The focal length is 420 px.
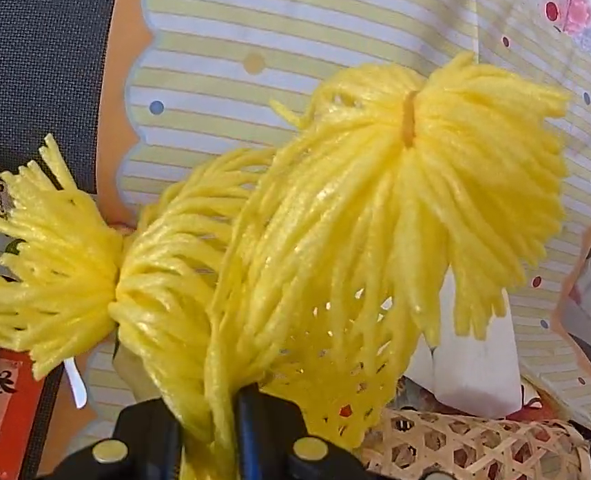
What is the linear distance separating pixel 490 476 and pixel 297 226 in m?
0.153

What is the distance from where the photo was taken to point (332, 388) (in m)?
0.126

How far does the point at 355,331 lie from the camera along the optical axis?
0.382 ft

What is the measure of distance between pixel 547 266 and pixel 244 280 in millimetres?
496

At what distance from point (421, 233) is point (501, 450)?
5.50 inches

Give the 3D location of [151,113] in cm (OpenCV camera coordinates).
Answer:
(-9.5, -8.8, 27.0)

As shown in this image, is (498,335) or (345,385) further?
(498,335)

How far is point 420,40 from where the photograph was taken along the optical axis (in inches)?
11.58

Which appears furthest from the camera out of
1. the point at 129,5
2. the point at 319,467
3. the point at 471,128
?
the point at 129,5

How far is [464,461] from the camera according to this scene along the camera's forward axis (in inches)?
6.45

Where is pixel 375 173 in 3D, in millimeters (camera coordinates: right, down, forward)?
(20, -16, 103)

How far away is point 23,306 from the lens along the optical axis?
10.2 cm

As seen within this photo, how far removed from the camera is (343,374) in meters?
0.125

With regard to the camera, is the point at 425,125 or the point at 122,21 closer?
the point at 425,125

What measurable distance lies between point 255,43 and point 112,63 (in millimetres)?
98

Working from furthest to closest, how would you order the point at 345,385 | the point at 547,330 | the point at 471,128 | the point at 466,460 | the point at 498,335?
the point at 547,330 > the point at 498,335 > the point at 466,460 > the point at 345,385 > the point at 471,128

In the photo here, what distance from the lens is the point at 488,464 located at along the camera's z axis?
6.41 inches

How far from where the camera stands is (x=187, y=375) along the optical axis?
3.86 inches

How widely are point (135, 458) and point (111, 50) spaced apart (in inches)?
10.34

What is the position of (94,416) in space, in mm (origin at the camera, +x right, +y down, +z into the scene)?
(-117, 106, 217)

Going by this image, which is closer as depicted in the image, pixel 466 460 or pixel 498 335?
pixel 466 460

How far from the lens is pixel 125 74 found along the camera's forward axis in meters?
0.255

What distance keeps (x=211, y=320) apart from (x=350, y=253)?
39 mm
